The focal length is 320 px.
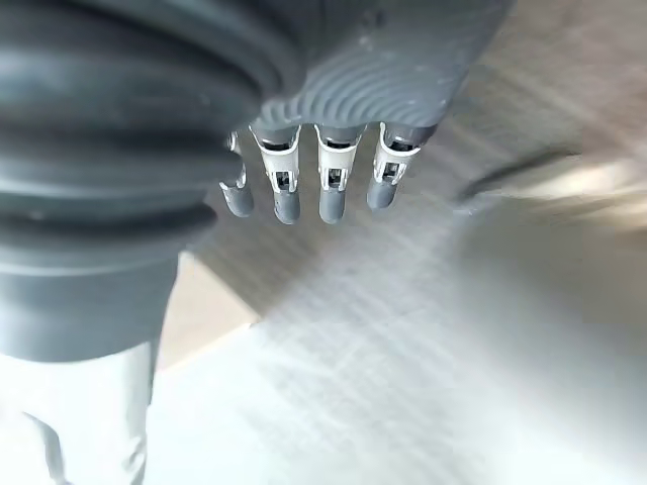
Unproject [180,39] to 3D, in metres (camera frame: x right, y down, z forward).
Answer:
(-0.017, -0.029, 0.042)

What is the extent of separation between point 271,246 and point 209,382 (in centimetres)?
55.1

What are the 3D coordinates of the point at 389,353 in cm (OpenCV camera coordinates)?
(17.7, 20.5, 68.8)

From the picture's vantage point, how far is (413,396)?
0.689 meters

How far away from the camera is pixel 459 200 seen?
1.778 ft

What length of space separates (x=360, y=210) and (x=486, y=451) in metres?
0.550

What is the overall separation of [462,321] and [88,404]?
24.48 inches

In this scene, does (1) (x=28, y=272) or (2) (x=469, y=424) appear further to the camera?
(2) (x=469, y=424)

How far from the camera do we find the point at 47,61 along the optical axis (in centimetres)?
3.5

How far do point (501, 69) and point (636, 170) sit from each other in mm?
225

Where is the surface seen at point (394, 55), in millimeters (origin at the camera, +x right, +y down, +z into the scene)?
(18, -41, 64)

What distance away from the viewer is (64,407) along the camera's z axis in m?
0.090

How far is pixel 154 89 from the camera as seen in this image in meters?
0.044

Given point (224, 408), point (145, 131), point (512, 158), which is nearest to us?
point (145, 131)

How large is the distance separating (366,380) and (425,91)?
2.422 ft

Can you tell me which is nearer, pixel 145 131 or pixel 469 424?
pixel 145 131

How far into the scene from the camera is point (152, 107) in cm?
4.6

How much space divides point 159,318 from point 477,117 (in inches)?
21.80

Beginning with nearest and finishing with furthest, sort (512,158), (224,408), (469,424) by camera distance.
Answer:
(512,158) < (469,424) < (224,408)

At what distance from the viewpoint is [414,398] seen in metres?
0.691

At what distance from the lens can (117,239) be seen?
0.061m

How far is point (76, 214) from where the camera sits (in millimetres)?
68
